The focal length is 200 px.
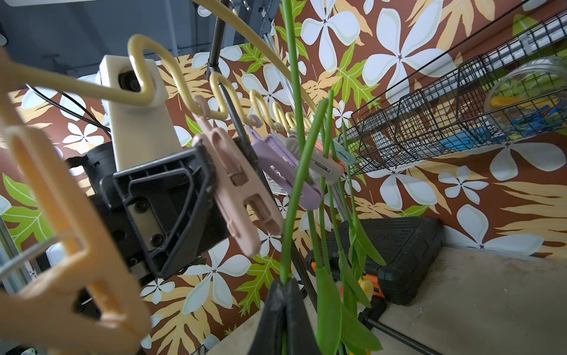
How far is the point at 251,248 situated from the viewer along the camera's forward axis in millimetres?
85

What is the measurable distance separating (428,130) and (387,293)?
0.391 meters

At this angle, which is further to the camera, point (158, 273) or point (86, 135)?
point (86, 135)

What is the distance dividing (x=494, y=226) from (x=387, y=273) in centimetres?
28.3

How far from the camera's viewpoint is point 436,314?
0.403 metres

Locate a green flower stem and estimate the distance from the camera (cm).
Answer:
(295, 190), 9.4 cm

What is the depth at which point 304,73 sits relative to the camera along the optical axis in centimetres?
80.9

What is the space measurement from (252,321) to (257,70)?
3.037 feet

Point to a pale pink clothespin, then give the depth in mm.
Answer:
(235, 190), 91 mm

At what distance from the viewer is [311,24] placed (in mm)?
677

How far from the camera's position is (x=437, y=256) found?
53.8 cm

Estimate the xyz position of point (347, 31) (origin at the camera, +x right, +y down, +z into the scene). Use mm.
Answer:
(191, -397, 583)

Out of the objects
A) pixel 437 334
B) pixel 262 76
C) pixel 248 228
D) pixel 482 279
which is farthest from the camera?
pixel 262 76

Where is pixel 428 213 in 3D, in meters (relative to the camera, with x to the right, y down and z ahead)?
(0.447, 0.105, 0.610)

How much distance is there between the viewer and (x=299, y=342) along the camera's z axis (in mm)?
61

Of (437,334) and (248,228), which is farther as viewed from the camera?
(437,334)

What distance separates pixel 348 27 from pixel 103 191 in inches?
26.81

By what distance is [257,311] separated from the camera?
30.00 inches

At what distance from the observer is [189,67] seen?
775mm
